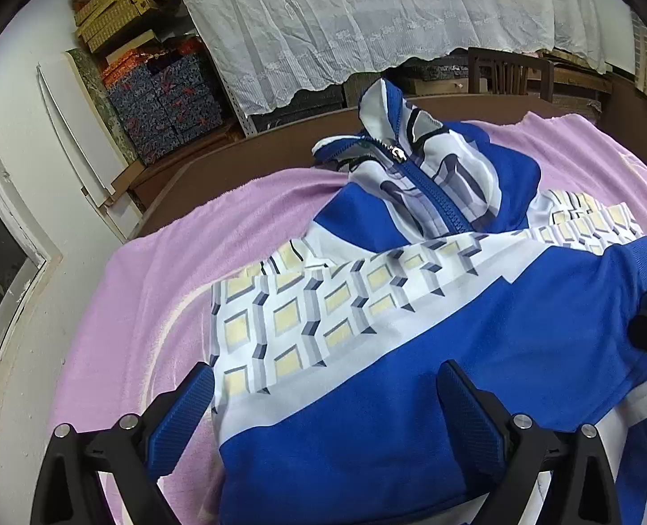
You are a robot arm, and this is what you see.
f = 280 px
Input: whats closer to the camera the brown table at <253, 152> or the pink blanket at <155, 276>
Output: the pink blanket
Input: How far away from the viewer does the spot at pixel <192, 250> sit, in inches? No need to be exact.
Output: 10 in
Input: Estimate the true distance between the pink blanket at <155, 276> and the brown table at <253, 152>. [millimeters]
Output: 274 mm
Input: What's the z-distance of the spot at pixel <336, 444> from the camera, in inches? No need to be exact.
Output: 4 in
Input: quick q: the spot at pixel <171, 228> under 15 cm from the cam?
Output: no
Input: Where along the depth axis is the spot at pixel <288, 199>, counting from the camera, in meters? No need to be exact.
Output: 0.26 m
